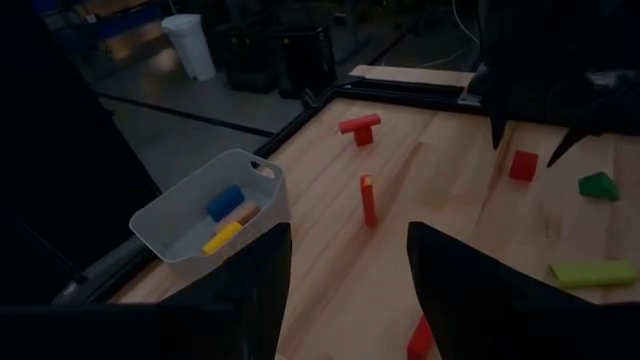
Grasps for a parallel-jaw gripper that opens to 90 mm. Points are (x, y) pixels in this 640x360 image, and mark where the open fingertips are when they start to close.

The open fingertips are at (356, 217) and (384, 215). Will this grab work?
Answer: No

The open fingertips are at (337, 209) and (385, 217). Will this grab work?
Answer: No

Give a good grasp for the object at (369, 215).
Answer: [[354, 199], [380, 196]]

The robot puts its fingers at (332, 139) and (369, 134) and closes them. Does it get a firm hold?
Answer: No

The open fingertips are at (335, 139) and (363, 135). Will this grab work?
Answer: No

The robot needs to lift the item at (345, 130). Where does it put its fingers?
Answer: [[338, 138], [383, 129]]

